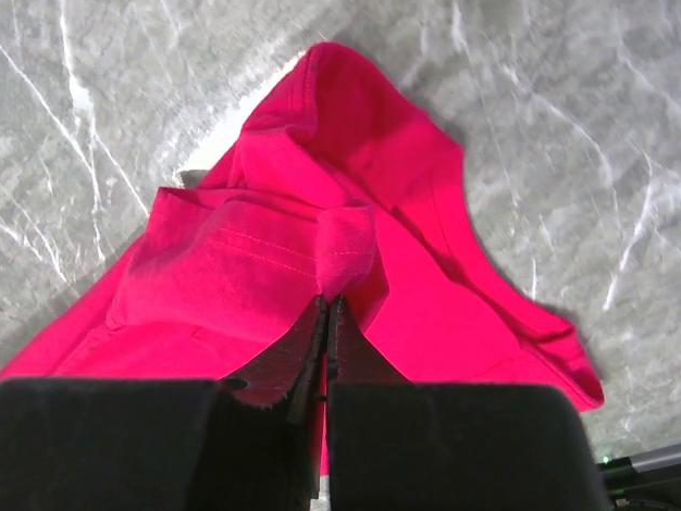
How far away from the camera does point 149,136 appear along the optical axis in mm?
258

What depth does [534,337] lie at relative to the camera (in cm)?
26.8

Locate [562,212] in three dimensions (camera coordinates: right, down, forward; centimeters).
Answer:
(12.3, -2.4, 23.3)

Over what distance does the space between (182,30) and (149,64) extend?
0.029m

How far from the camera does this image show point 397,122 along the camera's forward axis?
0.715ft

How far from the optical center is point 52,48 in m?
0.241

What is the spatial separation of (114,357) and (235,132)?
7.79 inches

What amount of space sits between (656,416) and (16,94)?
47.1 cm

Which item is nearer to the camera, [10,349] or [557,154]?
[557,154]

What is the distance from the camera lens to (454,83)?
0.210 m

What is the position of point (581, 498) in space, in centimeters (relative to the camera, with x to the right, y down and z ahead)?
(1.6, 1.6, 2.8)

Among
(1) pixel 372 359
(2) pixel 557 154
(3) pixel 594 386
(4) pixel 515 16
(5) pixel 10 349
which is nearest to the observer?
(1) pixel 372 359

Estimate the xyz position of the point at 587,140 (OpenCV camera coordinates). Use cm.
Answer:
(12.4, -5.8, 21.1)

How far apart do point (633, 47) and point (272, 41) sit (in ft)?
0.556

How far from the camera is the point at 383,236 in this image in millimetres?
250

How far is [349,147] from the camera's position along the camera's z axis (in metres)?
0.224

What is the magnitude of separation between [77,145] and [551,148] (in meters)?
0.281

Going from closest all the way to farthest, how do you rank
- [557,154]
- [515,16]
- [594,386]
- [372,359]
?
[372,359]
[515,16]
[557,154]
[594,386]

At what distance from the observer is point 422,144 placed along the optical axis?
0.221m

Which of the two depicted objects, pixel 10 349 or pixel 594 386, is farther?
pixel 10 349

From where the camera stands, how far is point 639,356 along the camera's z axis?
27.0 centimetres

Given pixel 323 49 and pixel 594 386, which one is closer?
pixel 323 49

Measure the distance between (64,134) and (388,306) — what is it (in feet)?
0.762
